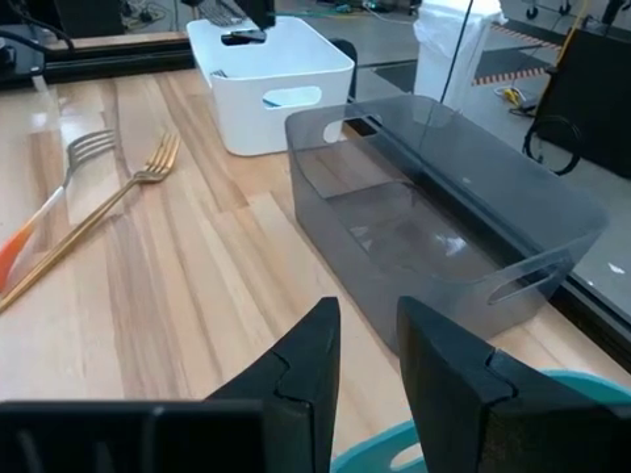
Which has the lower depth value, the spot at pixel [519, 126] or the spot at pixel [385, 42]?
spot at pixel [519, 126]

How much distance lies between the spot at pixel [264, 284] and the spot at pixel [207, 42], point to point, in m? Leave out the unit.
0.359

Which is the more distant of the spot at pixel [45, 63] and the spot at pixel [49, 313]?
spot at pixel [45, 63]

